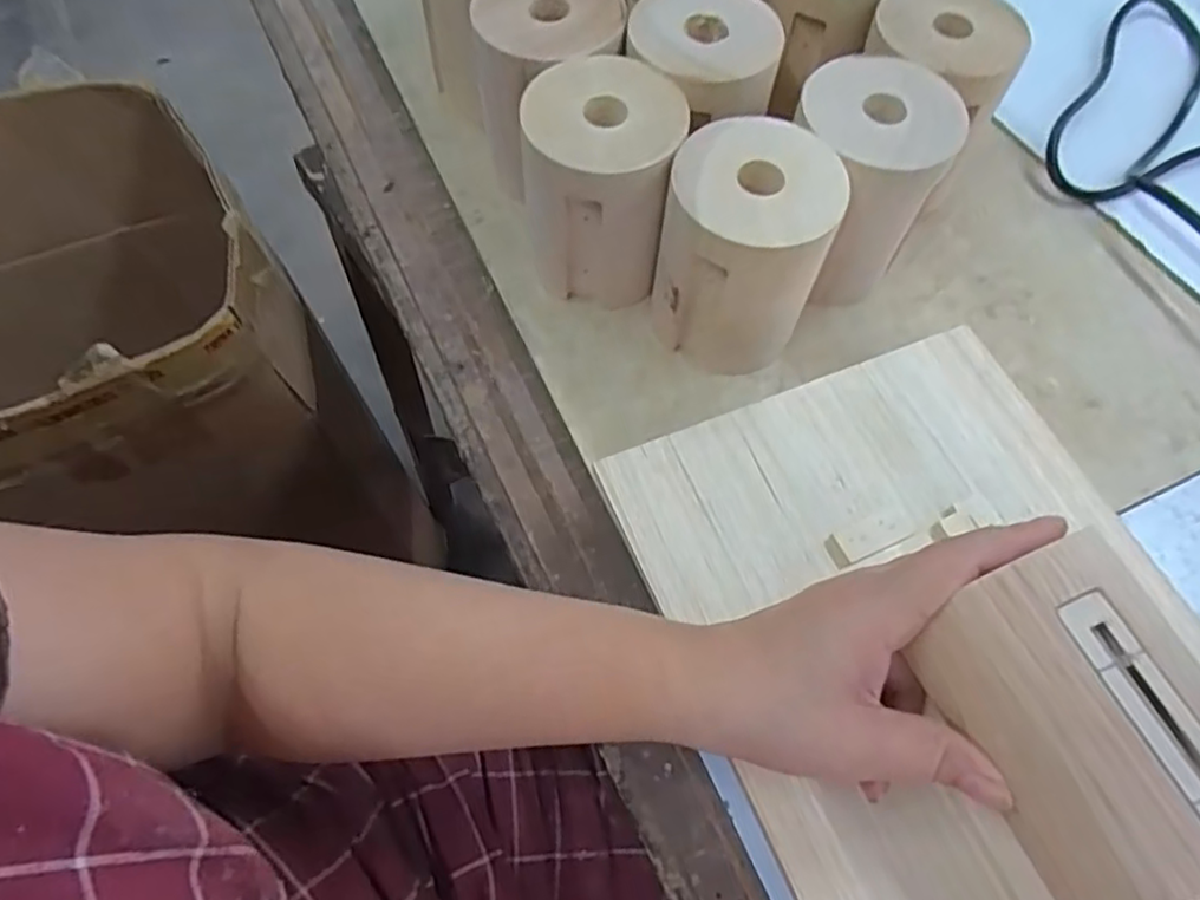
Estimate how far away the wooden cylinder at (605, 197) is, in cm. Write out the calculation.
Endpoints: (606, 54), (606, 309)
Actual size ~ 13.4 cm
Apparent size = 309 - 54 = 255 px
Focal length ~ 760 px
Distance = focal length * actual size / apparent size = 760 * 13.4 / 255 = 39.9 cm
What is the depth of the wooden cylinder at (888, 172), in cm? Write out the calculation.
Endpoints: (860, 54), (860, 300)
Actual size ~ 12.9 cm
Apparent size = 300 - 54 = 246 px
Distance = focal length * actual size / apparent size = 760 * 12.9 / 246 = 39.9 cm
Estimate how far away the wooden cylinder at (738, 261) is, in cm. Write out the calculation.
Endpoints: (747, 116), (747, 373)
Actual size ~ 12.8 cm
Apparent size = 373 - 116 = 257 px
Distance = focal length * actual size / apparent size = 760 * 12.8 / 257 = 37.9 cm
